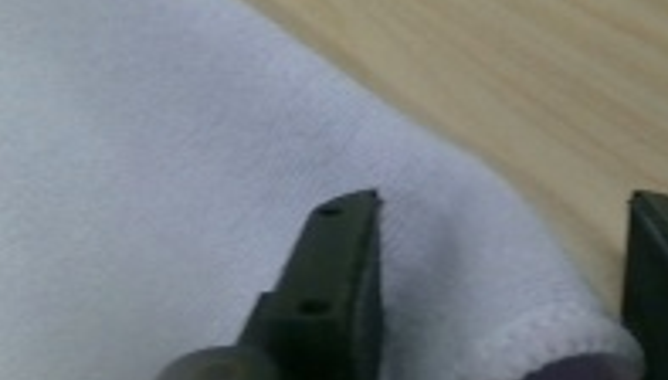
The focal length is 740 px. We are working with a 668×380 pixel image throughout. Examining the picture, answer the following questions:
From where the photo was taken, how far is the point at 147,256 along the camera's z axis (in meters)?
0.118

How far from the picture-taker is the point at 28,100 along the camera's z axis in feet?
0.485

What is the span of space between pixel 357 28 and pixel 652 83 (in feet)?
0.186

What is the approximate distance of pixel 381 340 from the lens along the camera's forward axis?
9.3 centimetres

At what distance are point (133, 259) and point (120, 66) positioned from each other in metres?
0.043

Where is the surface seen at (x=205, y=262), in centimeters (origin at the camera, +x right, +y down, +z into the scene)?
(-1.9, 1.1, 11.4)

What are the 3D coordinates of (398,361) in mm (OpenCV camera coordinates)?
(8, 21, 90)

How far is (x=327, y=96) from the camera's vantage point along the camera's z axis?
0.125m

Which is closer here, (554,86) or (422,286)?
(422,286)

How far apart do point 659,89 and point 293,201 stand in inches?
2.63

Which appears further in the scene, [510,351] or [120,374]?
[120,374]

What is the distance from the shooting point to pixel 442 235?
9.8 centimetres

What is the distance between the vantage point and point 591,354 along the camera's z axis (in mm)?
86

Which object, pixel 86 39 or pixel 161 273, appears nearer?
pixel 161 273

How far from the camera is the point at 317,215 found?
9.3cm

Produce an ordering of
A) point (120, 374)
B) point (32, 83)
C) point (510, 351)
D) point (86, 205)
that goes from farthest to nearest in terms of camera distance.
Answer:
point (32, 83)
point (86, 205)
point (120, 374)
point (510, 351)

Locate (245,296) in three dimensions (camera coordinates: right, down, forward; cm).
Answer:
(-1.2, 1.5, 10.7)

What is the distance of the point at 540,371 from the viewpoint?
8.7cm

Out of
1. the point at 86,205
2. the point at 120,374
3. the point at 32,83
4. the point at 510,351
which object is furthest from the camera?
the point at 32,83

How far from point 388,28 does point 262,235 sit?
5.3 cm

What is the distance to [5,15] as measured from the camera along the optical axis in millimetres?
164

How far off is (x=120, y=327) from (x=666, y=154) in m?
0.091
